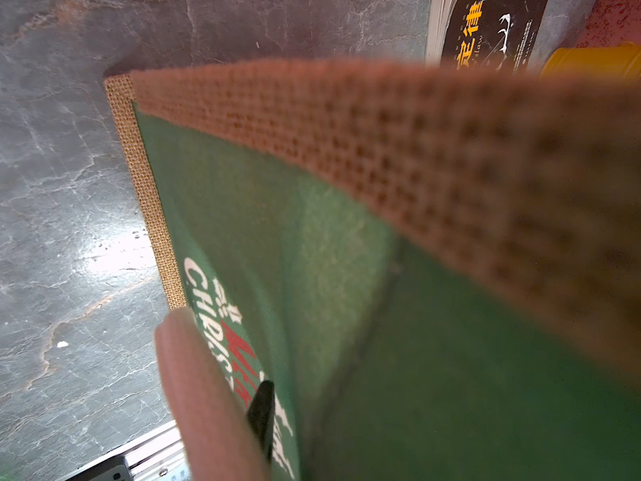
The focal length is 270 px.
> Which lies at a shorter distance from the camera: pixel (172, 51) or pixel (21, 399)?
pixel (172, 51)
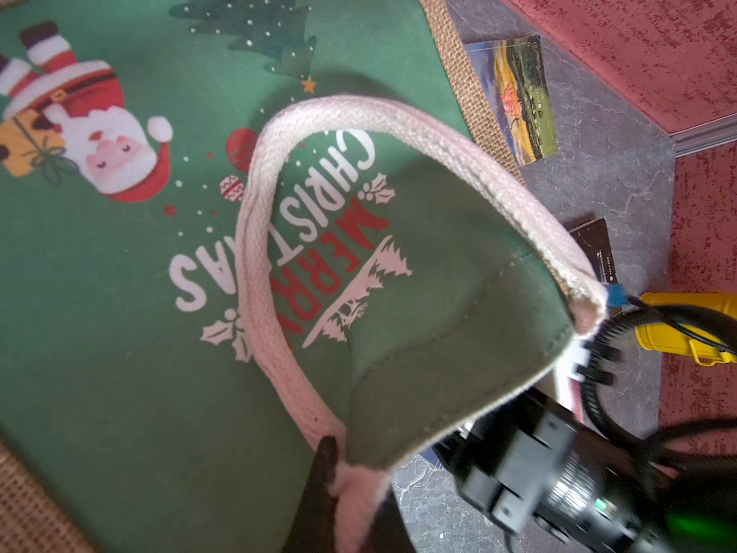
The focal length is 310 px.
> Which lies at a shorter distance from the camera: pixel (340, 22) or pixel (98, 166)?
pixel (98, 166)
